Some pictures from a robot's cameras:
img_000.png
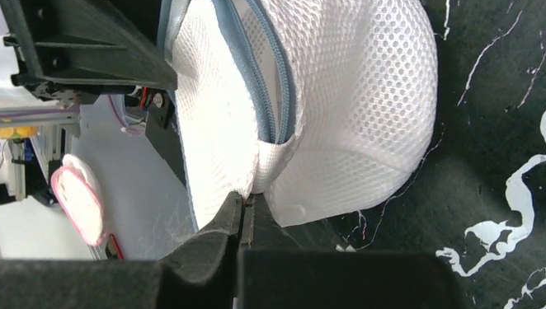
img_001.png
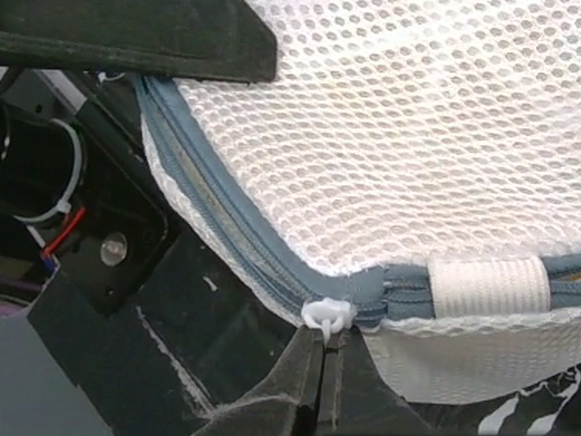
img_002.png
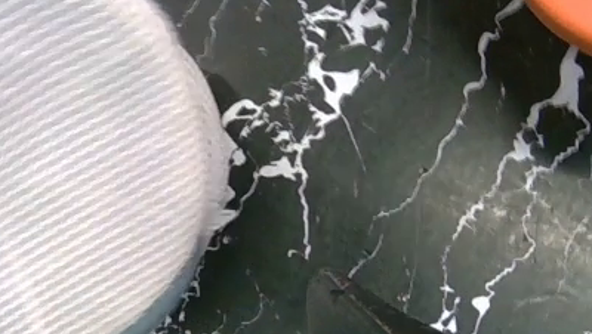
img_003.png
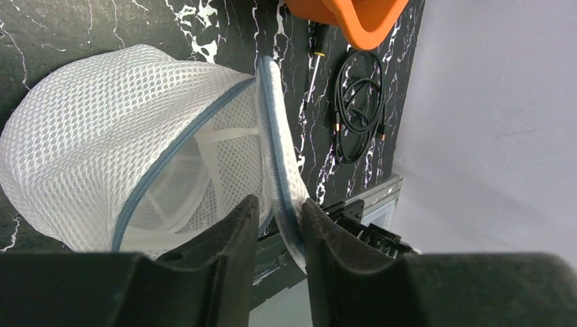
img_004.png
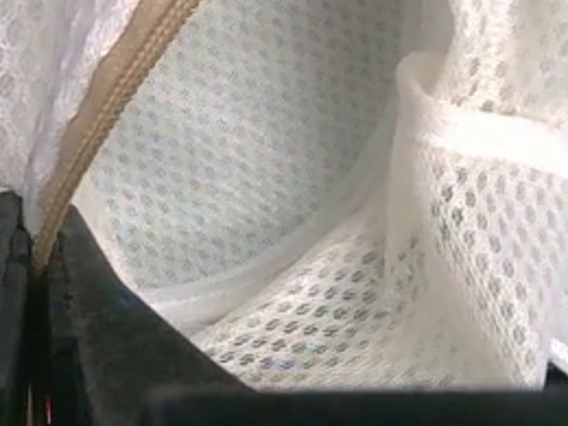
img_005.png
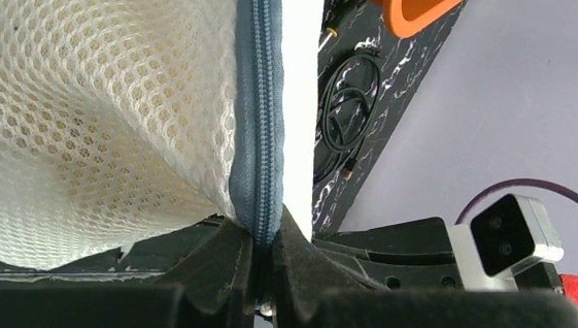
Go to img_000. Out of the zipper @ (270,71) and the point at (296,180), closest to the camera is the zipper @ (270,71).
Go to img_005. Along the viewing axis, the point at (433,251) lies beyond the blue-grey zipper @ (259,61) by 16.5 cm.
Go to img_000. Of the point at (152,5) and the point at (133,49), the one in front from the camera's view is the point at (133,49).
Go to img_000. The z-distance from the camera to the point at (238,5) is 14.4 cm.
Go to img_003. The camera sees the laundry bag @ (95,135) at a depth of 18.3 cm.
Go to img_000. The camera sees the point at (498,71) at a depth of 19.2 cm.
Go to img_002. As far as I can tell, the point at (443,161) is 31.0 cm from the camera.
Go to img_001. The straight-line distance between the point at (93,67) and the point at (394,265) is 8.9 cm.
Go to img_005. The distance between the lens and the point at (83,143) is 14.3 cm.
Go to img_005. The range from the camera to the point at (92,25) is 12.7 cm.
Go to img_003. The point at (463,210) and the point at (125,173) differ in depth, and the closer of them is the point at (125,173).
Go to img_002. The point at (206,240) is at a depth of 22.9 cm.
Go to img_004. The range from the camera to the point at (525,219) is 19.5 cm.
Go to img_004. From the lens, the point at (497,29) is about 18.7 cm away.
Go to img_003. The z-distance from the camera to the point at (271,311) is 49.7 cm.
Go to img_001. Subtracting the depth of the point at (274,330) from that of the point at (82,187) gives 7.5 cm.
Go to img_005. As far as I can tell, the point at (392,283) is 25.8 cm from the camera.
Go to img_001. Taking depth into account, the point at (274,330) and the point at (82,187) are 15.6 cm apart.
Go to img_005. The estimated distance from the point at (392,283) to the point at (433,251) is 3.4 cm.
